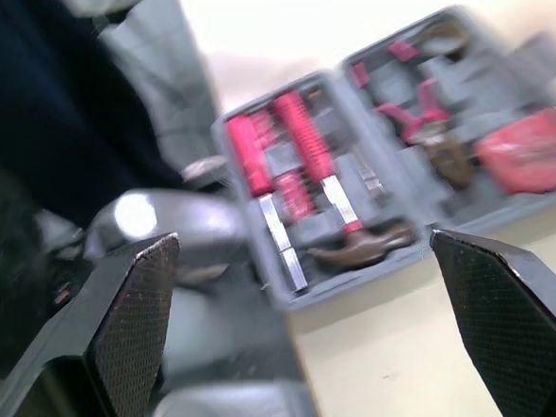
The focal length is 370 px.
Q: Is the spot at pixel (132, 368) nearer the camera than the spot at pixel (467, 39) is? Yes or no?
A: Yes.
Q: Is the spot at pixel (450, 270) nearer the camera than the spot at pixel (401, 158) is? Yes or no?
A: Yes.
Q: Is the spot at pixel (464, 166) nearer the camera than the spot at pixel (127, 410) is? Yes or no?
A: No.
Q: Tell me how far into the scene the spot at pixel (405, 156) sits, measured from the camera.
A: 0.282 metres.
